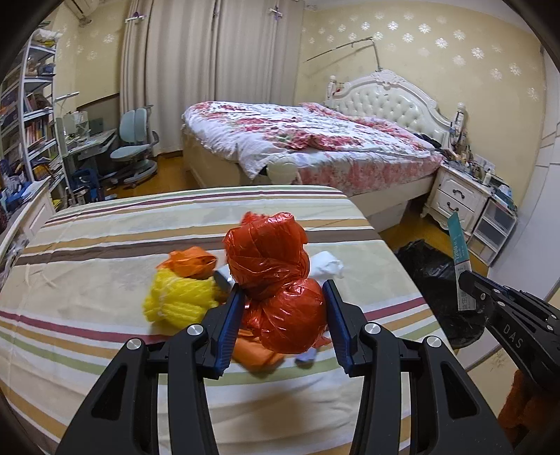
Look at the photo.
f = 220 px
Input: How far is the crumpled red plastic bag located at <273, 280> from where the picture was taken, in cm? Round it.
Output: 10
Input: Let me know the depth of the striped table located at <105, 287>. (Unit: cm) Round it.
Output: 20
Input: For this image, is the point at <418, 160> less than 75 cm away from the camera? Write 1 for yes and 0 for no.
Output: 0
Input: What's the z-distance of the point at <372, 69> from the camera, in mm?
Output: 1901
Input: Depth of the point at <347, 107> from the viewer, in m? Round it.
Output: 2.36
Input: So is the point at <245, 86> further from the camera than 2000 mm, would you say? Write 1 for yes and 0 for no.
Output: 1
